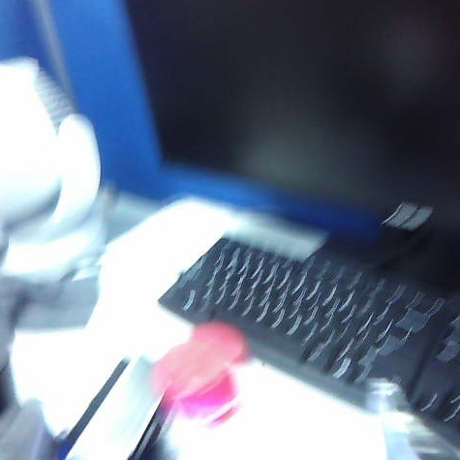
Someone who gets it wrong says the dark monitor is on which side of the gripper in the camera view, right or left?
left
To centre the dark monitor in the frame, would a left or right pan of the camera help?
right
